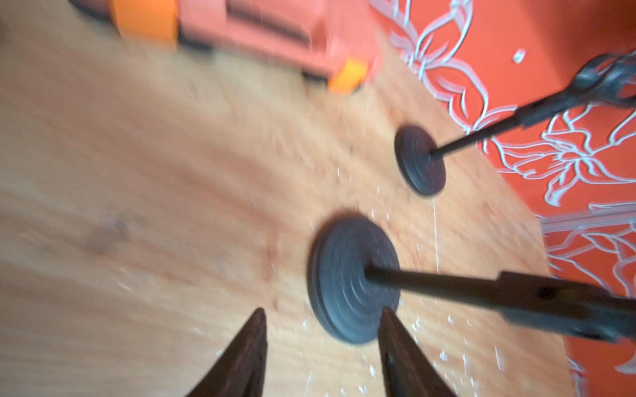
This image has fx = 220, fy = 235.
In this photo, of pixel (449, 48) and the thin rigid rod at (430, 279), the more distant one is pixel (449, 48).
Taking depth into account, the thin rigid rod at (430, 279) and pixel (232, 359) are 14.7 cm apart.
Pixel (166, 54) is at a depth of 18.7 cm.
The distance between the camera and pixel (235, 64) comes out to 22.2 cm.
The segment joining pixel (235, 64) and pixel (121, 23) has a length of 8.9 cm.
The real-world distance between pixel (166, 54) and pixel (239, 73) is approximately 6.0 cm.
